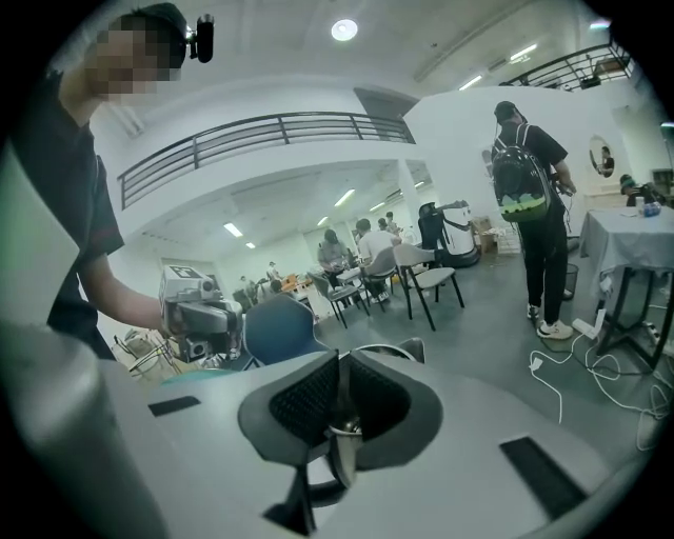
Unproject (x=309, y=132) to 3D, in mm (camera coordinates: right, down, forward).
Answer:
(-629, -2906, 2702)

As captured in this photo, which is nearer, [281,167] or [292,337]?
[292,337]

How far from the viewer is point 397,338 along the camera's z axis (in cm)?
150.7

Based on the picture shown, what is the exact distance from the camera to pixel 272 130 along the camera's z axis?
2407 mm

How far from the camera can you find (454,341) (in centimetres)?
114.9

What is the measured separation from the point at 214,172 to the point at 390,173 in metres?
4.245

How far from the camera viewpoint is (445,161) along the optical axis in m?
2.949

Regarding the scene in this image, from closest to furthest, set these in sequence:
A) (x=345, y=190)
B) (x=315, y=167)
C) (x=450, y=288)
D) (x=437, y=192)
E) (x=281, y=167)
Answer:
(x=450, y=288) → (x=281, y=167) → (x=315, y=167) → (x=437, y=192) → (x=345, y=190)

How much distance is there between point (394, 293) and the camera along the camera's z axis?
2600mm

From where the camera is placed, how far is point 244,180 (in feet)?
7.098

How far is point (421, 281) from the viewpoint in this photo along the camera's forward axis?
4.780ft

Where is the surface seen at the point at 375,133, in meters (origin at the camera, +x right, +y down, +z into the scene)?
(0.966, -3.635, 3.399)

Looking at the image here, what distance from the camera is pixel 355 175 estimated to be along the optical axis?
3.990 m

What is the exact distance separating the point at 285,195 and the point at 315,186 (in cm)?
80.2

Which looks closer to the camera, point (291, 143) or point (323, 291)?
point (323, 291)

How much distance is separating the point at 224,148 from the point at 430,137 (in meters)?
4.594

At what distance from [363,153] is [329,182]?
132.0cm
